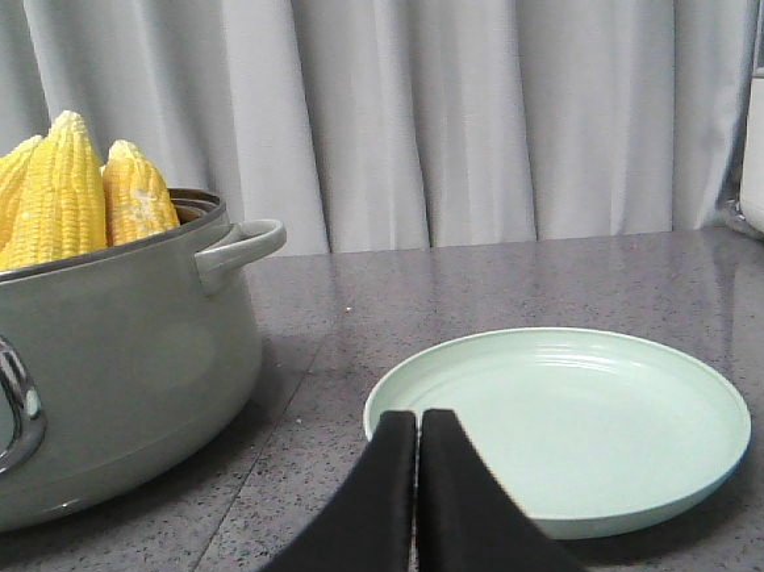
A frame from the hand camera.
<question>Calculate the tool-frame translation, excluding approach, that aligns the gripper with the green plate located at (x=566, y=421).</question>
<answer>8.6cm right and 12.9cm down</answer>
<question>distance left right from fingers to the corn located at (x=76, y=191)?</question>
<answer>19.8cm left</answer>
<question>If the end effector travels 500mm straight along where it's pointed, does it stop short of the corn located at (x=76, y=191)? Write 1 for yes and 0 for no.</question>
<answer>0</answer>
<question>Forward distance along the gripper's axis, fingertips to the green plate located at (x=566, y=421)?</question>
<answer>~21.9cm</answer>
